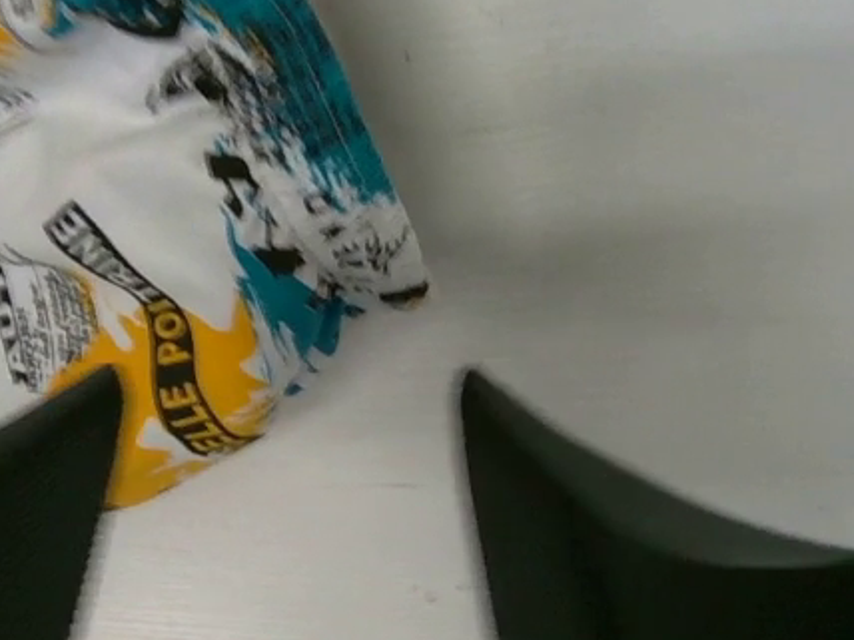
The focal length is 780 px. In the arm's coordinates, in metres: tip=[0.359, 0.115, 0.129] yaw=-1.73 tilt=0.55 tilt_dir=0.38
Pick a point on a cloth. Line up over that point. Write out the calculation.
Cloth: at (24, 132)
Going straight down, the gripper lands at: (362, 275)
Offset right in the image ≈ -0.106 m
Offset up in the image ≈ 0.025 m
Image right, in the arm's axes = (cos(yaw), sin(yaw)) = (cos(-1.73), sin(-1.73)) = (-0.159, -0.987)
Image up, in the arm's axes = (-sin(yaw), cos(yaw)) = (0.987, -0.159)
Move = offset right * image right + offset up * image up = -0.106 * (-0.159, -0.987) + 0.025 * (0.987, -0.159) = (0.042, 0.101) m
Goal = tip + move = (0.359, 0.115) + (0.042, 0.101) = (0.401, 0.216) m
Length of the move = sqrt(0.042^2 + 0.101^2) = 0.109 m
Lined up to begin with (within 0.02 m)? 0.109 >= 0.02, so no
